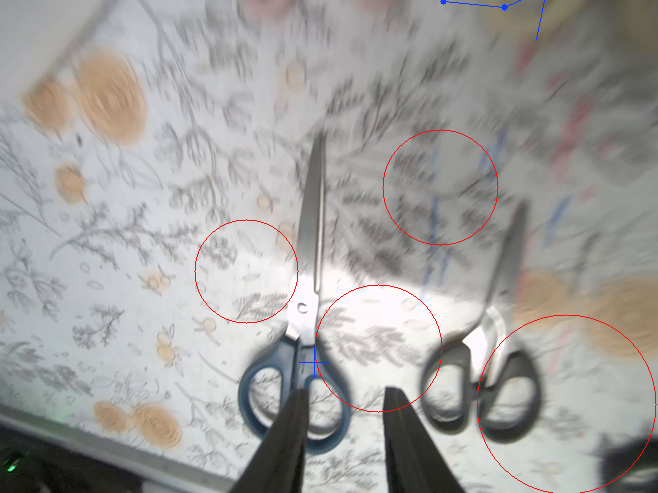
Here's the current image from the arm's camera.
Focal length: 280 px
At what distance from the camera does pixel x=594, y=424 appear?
0.133 metres
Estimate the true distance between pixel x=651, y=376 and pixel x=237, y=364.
0.215 metres
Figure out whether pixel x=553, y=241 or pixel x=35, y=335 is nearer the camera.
Pixel x=553, y=241
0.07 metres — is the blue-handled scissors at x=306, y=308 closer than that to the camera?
No
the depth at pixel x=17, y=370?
0.228 metres
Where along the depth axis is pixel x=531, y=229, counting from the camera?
0.116 metres
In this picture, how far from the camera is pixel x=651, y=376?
0.120 metres
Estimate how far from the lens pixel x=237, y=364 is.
0.176 metres
